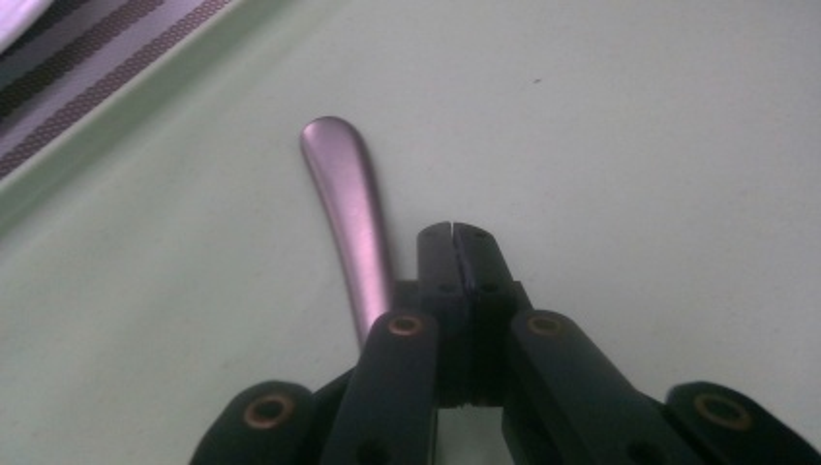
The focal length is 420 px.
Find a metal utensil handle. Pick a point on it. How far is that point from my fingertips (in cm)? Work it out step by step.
Where the fingertips would meet: at (446, 260), depth ≈ 11.4 cm
Metal utensil handle: at (345, 206), depth ≈ 12.3 cm
Ahead = object depth - fingertip depth = 12.3 - 11.4 = 0.9 cm
Right of the fingertips ≈ -2.9 cm
Down from the fingertips ≈ -1.5 cm
Total distance = √(ahead² + right² + down²) = √(0.9² + (-2.9)² + (-1.5)²) = 3.4 cm
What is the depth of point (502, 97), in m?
0.141
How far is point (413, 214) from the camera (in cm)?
12.4
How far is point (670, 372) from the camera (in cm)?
11.0
